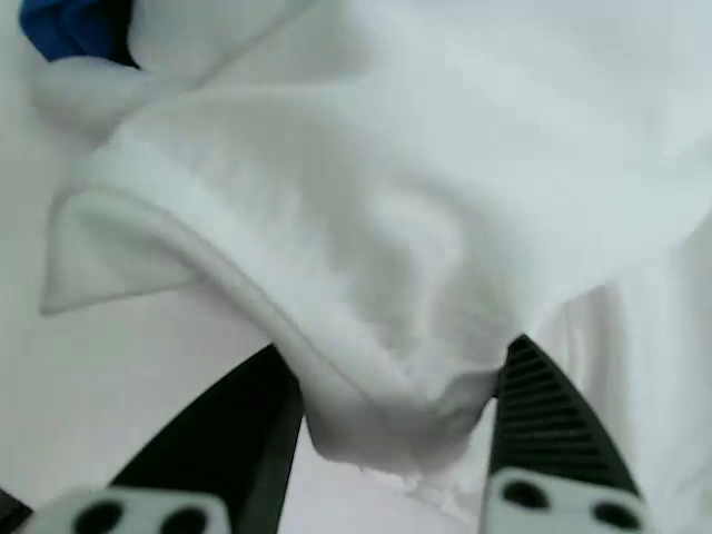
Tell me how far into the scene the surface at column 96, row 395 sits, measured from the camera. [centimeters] 17.3 cm or so.
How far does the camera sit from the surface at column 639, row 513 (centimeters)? Estimated at 8.6 cm.
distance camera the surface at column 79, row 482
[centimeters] I'd estimate 17.9 cm.
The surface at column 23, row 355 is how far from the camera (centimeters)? Looks like 17.3 cm.
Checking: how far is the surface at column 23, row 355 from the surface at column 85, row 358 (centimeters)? 2.3 cm or so.
